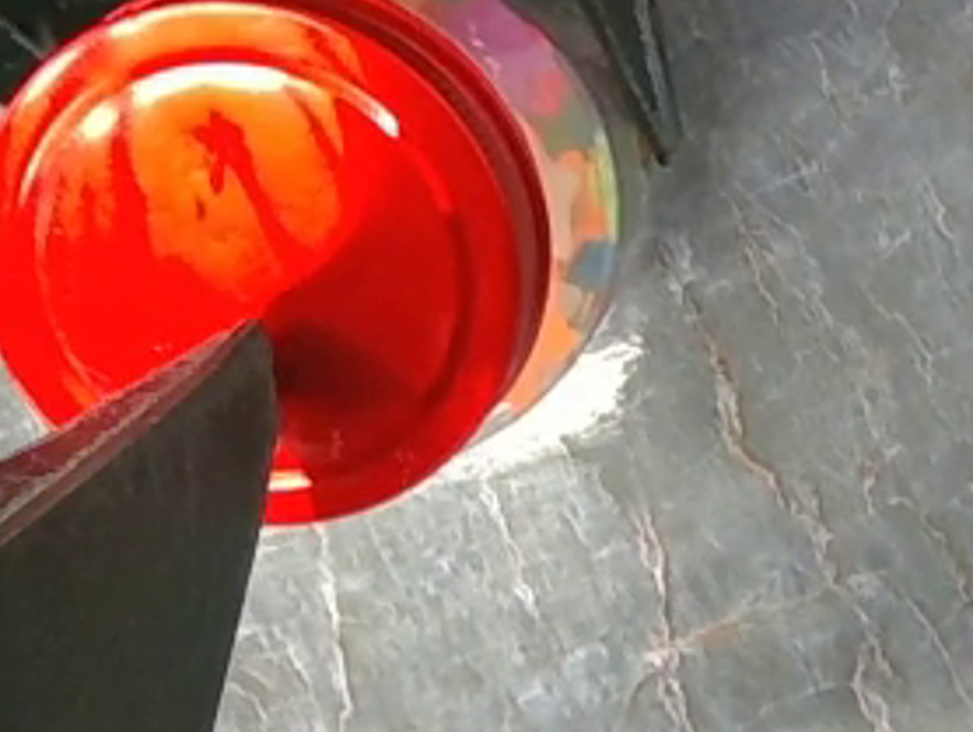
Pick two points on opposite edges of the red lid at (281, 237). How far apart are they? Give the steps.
Physical size ~ 6.4 cm
Opposite edges: (7, 109), (524, 351)
Size in pixels = sqrt((524 - 7)**2 + (351 - 109)**2) = 571 px
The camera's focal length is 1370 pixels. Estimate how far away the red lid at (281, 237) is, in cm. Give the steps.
Depth = focal length * physical size / size in pixels = 1370 * 6.4 / 571 = 15.4 cm
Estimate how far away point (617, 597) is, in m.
0.290
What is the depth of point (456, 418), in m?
0.154
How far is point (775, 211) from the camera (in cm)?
28.2
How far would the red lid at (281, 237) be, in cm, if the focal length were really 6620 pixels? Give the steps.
Depth = focal length * physical size / size in pixels = 6620 * 6.4 / 571 = 74.2 cm
